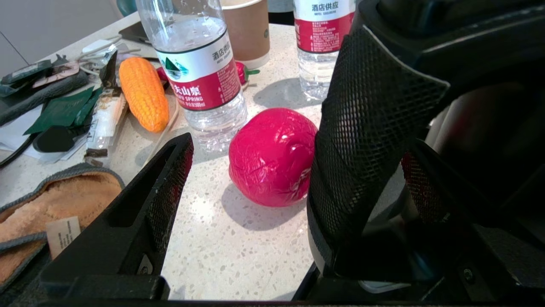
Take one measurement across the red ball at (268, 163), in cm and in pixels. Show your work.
Physical size ≈ 7.8 cm
Edges: (262, 205), (278, 107)
Size in the image = √((278 - 262)² + (205 - 107)²) = 99 px
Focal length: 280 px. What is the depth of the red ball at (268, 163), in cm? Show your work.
Depth = focal length · physical size / size in the image = 280 · 7.8 / 99 = 22.1 cm
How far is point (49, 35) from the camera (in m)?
1.37
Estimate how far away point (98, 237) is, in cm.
7.6
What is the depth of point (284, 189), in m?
0.20
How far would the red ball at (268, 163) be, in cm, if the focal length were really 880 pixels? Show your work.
Depth = focal length · physical size / size in the image = 880 · 7.8 / 99 = 69.3 cm
